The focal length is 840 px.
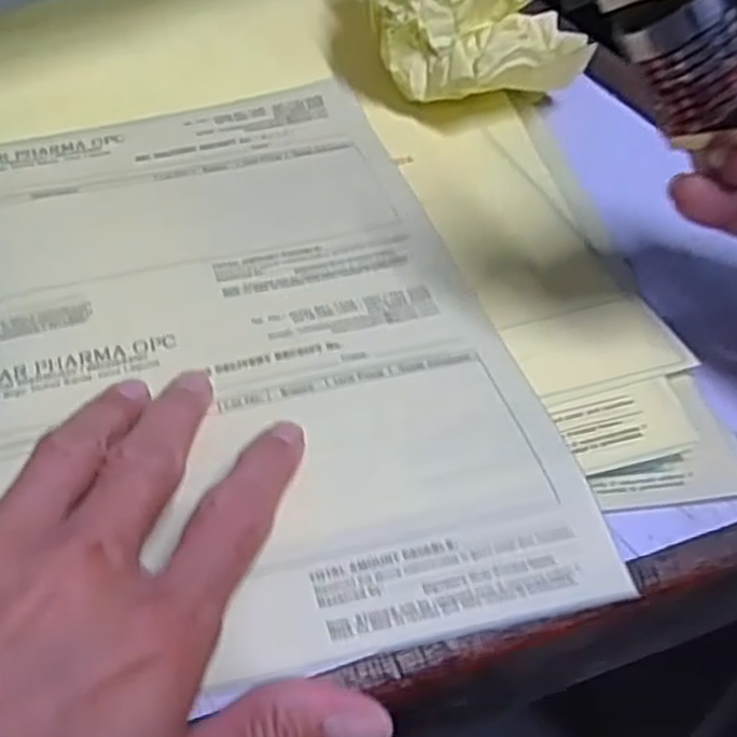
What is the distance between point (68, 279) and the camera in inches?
12.08

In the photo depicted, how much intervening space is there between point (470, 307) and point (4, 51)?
27.9 centimetres

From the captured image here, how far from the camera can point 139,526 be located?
0.192 meters

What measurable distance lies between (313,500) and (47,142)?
0.235 m

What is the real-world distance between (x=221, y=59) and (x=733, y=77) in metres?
0.256

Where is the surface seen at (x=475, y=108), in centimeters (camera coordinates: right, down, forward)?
(4.4, -11.1, 40.1)

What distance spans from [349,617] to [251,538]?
0.037 m

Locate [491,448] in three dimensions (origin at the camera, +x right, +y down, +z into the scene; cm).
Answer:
(3.6, 2.5, 25.4)

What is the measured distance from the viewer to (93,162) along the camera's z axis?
36.6 centimetres

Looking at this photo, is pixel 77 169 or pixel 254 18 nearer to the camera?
pixel 77 169

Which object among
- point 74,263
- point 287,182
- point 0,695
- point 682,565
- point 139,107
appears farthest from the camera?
point 139,107

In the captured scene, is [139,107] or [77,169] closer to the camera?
[77,169]

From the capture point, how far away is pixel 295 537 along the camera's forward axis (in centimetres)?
22.7

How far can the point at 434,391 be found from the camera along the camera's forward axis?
10.60 inches

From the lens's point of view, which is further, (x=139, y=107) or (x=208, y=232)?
(x=139, y=107)

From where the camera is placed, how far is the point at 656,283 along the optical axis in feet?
1.075

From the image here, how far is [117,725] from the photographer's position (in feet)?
0.499

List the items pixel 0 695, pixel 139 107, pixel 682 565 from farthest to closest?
pixel 139 107, pixel 682 565, pixel 0 695

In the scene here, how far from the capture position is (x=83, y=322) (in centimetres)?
29.0

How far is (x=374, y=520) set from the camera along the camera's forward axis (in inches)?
9.16

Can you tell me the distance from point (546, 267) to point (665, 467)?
9.1 cm

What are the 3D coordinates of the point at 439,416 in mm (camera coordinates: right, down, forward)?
(20, 16, 261)
